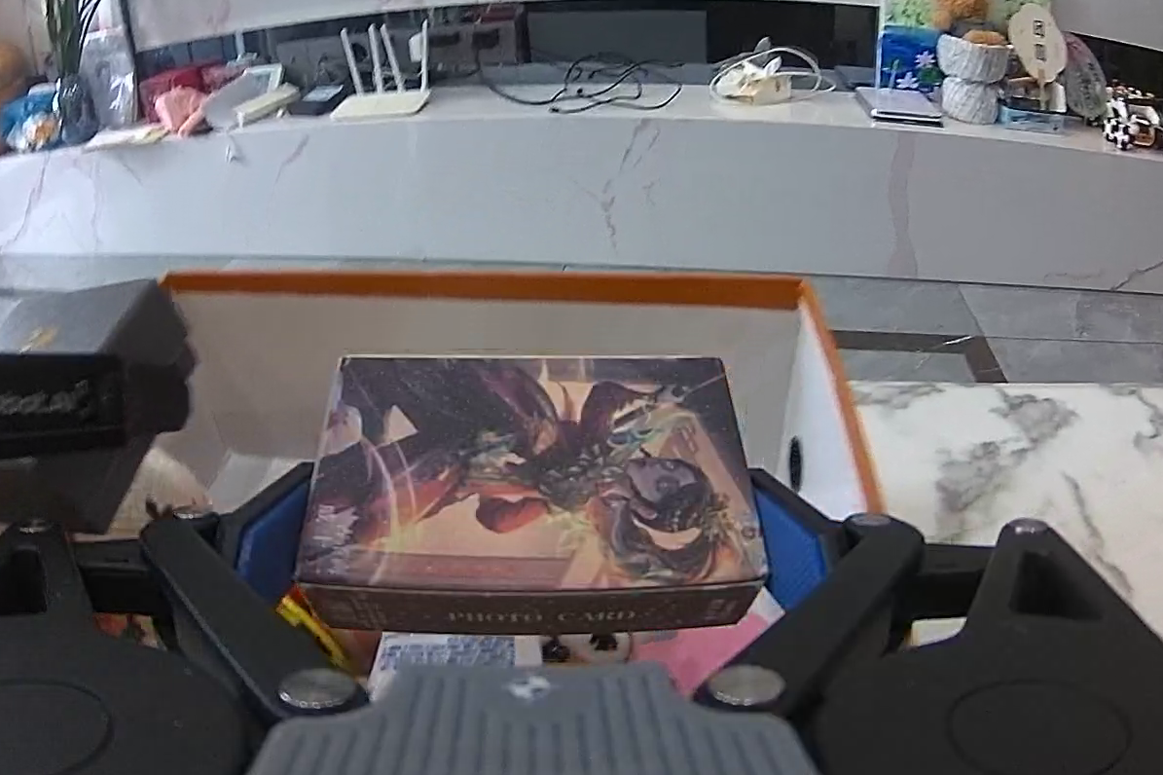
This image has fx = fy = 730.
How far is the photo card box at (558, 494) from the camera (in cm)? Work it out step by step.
Actual size ~ 7.5 cm
Opposite edges: (311, 493), (751, 495)
Apparent size = sqrt((751 - 311)**2 + (495 - 493)**2) = 440 px
Distance from the camera = focal length * actual size / apparent size = 730 * 7.5 / 440 = 12.4 cm
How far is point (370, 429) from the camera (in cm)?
12.7
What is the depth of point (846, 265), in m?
1.293
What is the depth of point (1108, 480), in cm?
29.0
